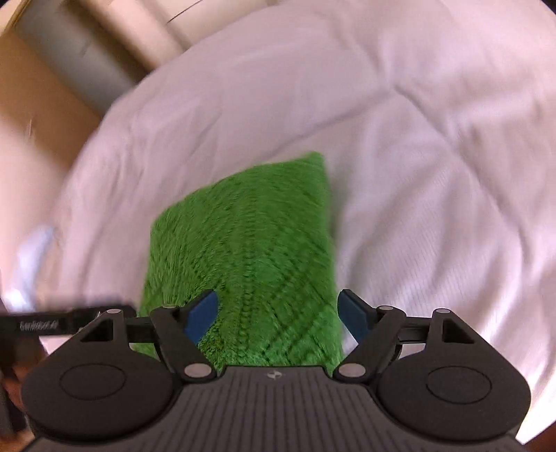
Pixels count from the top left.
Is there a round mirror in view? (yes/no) No.
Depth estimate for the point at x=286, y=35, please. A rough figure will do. 47 centimetres.
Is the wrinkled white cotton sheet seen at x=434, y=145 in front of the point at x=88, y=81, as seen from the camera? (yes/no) Yes.
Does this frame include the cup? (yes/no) No.
